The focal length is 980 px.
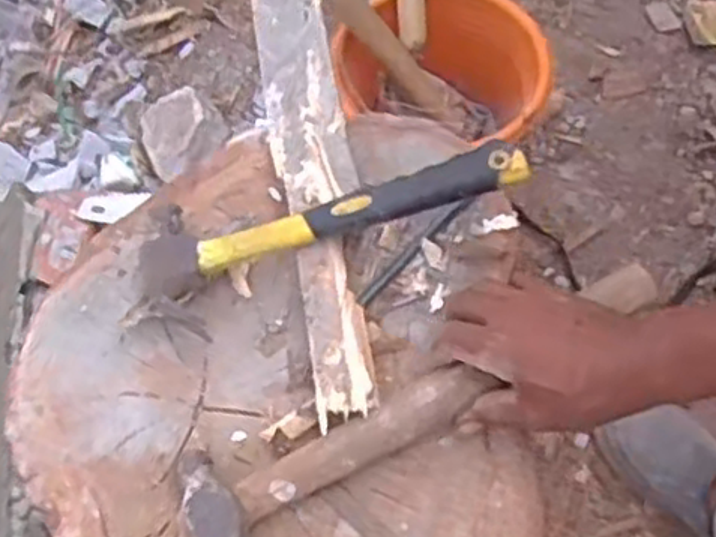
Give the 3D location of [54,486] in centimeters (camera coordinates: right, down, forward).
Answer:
(-18.9, 13.6, 60.8)

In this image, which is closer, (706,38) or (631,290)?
(631,290)

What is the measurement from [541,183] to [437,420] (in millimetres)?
712

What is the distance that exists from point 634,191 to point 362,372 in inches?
31.05

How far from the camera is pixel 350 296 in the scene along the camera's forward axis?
632 mm

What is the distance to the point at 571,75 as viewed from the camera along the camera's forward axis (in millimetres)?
1310

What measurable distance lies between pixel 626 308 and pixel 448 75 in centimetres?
64.1

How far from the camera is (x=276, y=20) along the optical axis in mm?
725

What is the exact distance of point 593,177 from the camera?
1.281m

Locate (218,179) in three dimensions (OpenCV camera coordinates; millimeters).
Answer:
(-98, -63, 690)

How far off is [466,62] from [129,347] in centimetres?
68.4

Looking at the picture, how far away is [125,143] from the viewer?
53.05 inches

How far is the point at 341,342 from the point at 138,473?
151mm

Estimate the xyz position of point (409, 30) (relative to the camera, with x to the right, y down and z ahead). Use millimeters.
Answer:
(60, -282, 1168)

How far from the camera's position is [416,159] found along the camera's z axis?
0.701 m

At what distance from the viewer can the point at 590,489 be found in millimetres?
1153

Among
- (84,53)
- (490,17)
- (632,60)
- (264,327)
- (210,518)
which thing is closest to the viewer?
(210,518)

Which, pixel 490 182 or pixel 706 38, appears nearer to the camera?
pixel 490 182

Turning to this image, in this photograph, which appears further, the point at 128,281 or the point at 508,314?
the point at 128,281

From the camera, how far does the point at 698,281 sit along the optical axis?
4.109 ft

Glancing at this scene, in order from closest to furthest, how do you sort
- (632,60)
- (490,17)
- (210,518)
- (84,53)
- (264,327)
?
1. (210,518)
2. (264,327)
3. (490,17)
4. (632,60)
5. (84,53)

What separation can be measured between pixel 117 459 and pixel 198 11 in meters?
0.968

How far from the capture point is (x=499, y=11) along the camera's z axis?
1.145m
